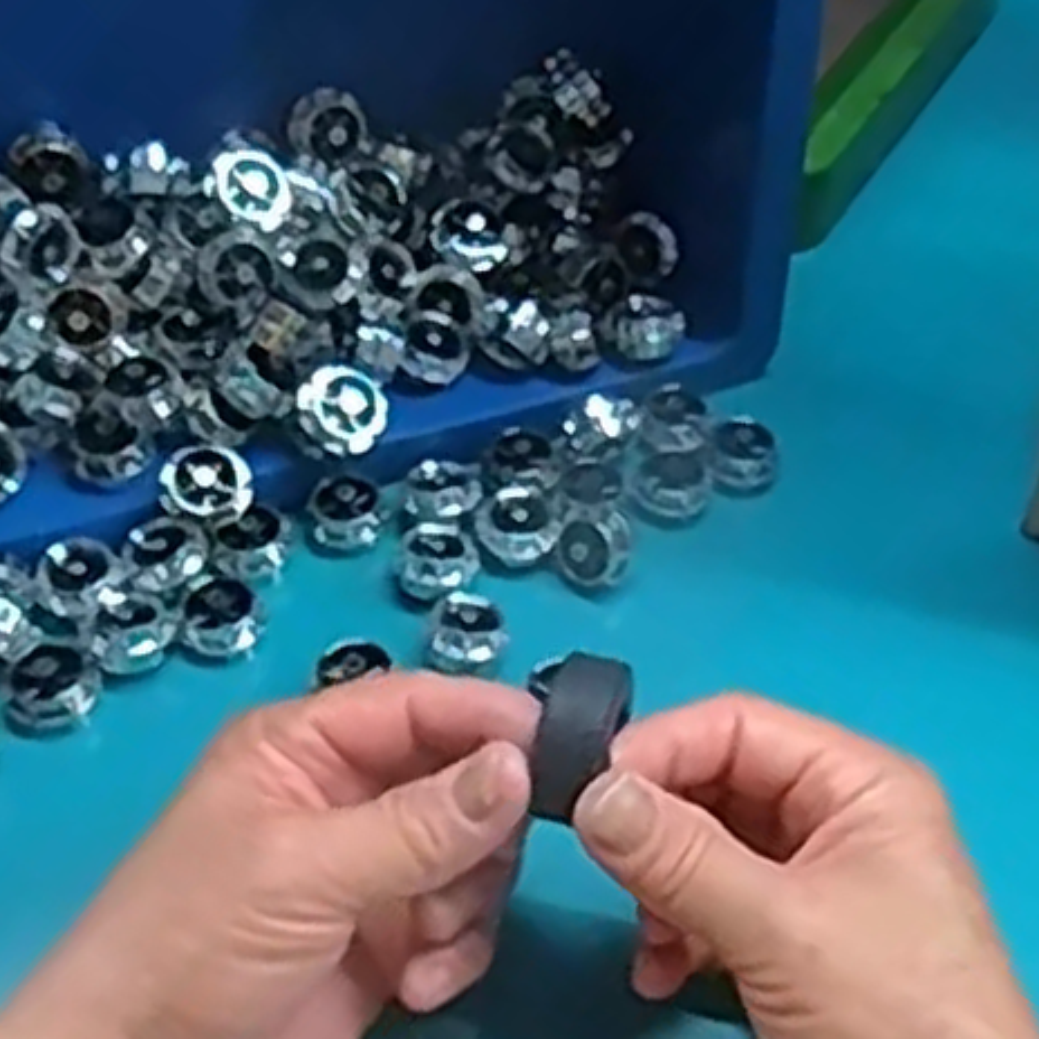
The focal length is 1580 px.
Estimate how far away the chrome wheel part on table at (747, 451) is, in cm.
50.4
